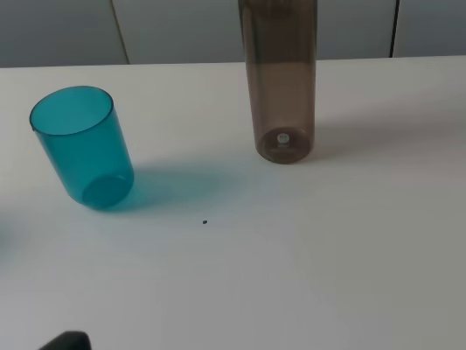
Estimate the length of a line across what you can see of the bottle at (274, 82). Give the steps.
True size ≈ 5.8 cm
Edges: (247, 82), (315, 82)
Apparent size = 315 − 247 = 68 px
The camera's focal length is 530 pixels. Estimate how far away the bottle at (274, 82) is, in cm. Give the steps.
Depth = focal length × true size ÷ apparent size = 530 × 5.8 ÷ 68 = 45.2 cm
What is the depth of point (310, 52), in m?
0.432
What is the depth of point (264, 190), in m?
0.499
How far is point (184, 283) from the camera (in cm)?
43.2
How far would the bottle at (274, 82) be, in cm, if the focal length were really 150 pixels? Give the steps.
Depth = focal length × true size ÷ apparent size = 150 × 5.8 ÷ 68 = 12.8 cm
